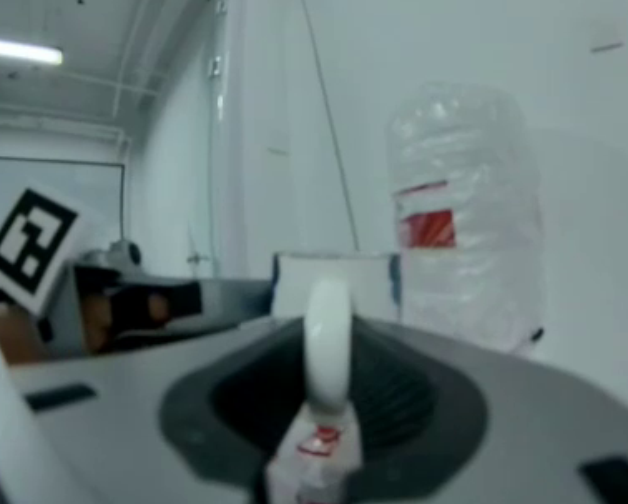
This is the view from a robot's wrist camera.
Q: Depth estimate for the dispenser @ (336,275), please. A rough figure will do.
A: 12 cm
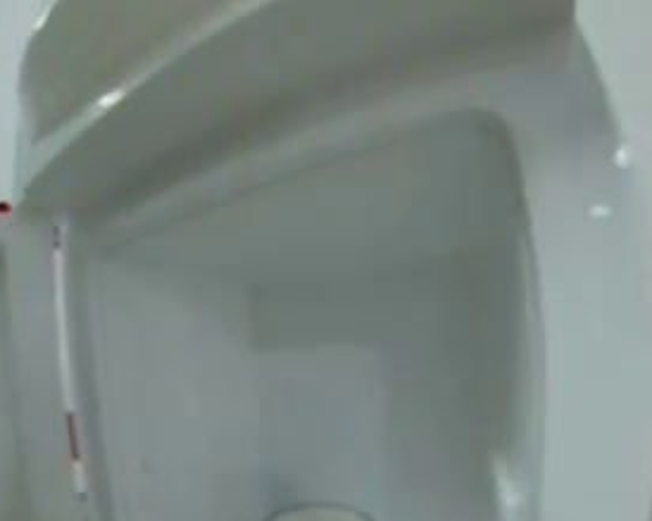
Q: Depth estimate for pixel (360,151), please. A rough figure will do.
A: 14 cm
